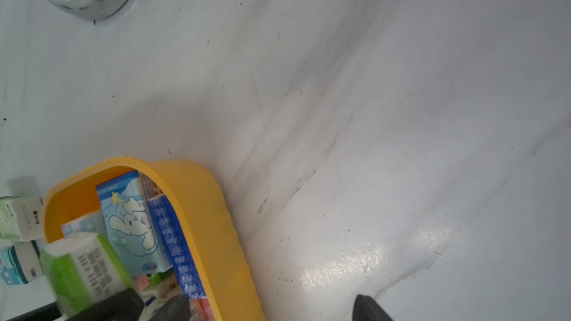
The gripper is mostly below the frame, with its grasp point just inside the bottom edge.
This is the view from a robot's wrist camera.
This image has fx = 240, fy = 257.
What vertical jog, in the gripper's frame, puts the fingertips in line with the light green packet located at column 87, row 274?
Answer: 45 mm down
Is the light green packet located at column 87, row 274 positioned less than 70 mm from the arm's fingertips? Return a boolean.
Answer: False
